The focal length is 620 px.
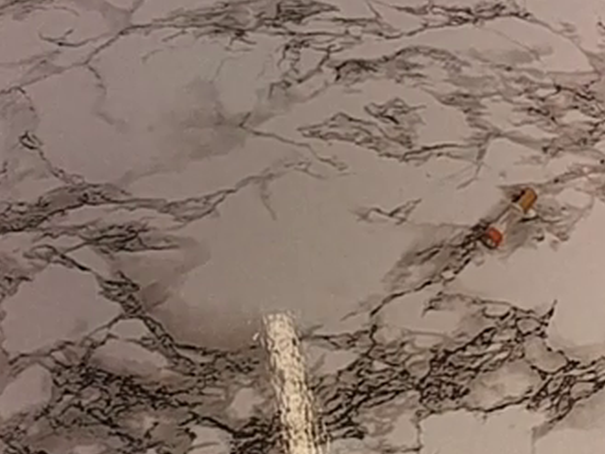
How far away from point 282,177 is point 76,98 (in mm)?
125

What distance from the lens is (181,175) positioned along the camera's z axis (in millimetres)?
312

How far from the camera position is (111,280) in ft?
0.930

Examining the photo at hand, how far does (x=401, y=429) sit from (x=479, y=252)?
0.335 ft

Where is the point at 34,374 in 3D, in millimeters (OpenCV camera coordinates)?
(-122, 66, 259)

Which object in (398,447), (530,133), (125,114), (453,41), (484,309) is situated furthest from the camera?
(453,41)

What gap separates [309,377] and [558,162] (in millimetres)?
196

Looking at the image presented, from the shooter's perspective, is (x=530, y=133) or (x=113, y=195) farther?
(x=530, y=133)

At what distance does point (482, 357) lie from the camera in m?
0.287

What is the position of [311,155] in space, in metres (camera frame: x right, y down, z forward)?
(0.005, -0.038, 0.327)

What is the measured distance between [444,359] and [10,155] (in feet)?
0.801

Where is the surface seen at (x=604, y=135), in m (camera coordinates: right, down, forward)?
(0.192, -0.059, 0.362)

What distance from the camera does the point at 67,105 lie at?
0.323 metres

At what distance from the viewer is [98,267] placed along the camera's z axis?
28.5 centimetres

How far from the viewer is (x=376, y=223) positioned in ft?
1.026

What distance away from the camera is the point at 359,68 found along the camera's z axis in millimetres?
358

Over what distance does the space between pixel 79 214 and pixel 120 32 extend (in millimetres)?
122

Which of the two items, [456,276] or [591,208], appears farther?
[591,208]

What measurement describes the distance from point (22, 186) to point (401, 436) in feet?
0.726

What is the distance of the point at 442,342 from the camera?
288mm

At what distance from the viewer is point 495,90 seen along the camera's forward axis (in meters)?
0.365

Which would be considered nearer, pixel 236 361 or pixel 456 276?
pixel 236 361

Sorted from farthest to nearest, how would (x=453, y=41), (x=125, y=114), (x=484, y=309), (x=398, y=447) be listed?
(x=453, y=41) → (x=125, y=114) → (x=484, y=309) → (x=398, y=447)
